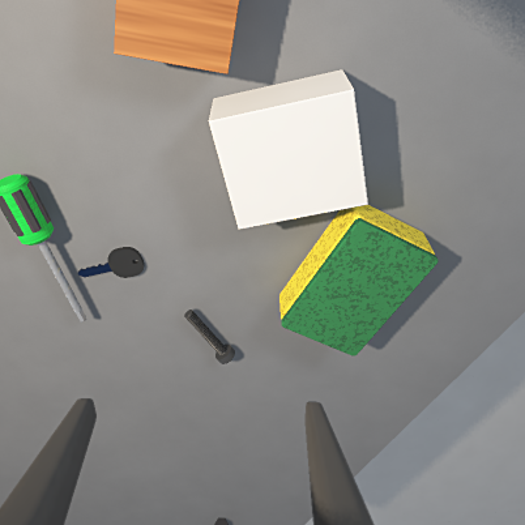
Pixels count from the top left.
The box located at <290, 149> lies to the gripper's right.
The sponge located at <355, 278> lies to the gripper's right.
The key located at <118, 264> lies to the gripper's left.
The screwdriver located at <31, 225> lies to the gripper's left.
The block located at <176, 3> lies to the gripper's left.
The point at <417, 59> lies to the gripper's right.
